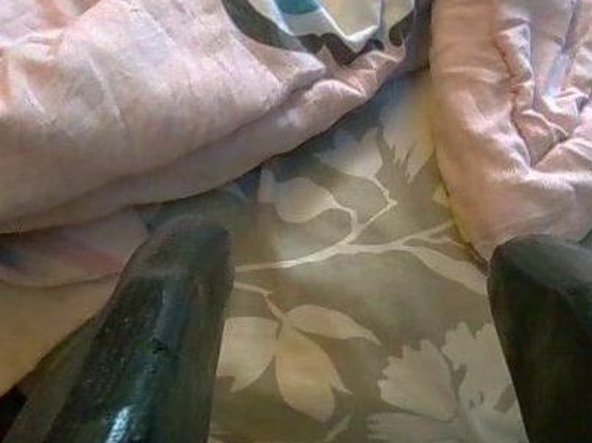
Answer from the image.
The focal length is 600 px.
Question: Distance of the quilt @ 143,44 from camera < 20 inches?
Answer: Yes

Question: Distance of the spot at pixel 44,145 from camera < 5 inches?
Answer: No

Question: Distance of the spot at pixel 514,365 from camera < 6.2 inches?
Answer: Yes

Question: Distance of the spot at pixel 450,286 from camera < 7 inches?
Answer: No

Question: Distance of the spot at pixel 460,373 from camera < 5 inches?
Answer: No

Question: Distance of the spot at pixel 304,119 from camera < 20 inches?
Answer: Yes

